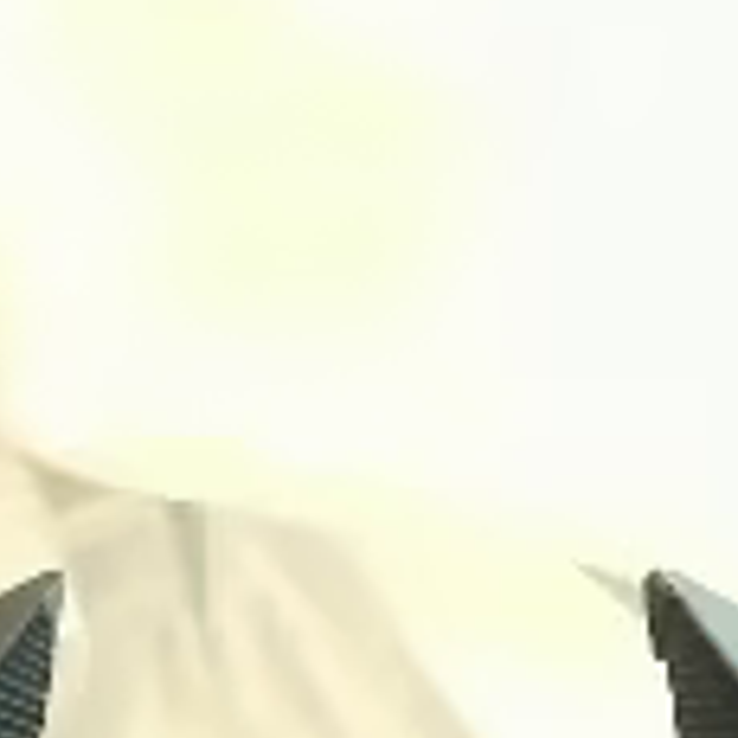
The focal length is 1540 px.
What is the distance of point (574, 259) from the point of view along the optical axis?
291 millimetres

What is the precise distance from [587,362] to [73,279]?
97 millimetres

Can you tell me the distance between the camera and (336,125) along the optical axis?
0.274 m

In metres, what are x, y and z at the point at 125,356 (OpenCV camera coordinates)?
(-0.039, -0.002, 0.248)

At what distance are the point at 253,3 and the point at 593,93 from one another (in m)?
0.072

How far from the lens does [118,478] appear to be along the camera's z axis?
0.798ft

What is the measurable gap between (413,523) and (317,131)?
7.1 centimetres

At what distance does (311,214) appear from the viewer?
0.268 meters

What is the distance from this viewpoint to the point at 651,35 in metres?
0.311

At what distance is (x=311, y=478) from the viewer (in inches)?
10.15

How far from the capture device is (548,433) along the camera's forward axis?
280mm

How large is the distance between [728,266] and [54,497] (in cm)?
14.4

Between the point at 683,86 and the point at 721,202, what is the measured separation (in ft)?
0.081

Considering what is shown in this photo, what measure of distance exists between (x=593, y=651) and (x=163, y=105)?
0.122 metres

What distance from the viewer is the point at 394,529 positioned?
10.35 inches

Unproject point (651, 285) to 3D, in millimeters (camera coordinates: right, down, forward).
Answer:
(54, -16, 297)

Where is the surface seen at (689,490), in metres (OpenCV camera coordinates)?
(0.060, 0.023, 0.291)

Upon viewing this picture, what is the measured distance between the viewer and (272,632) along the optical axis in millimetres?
249
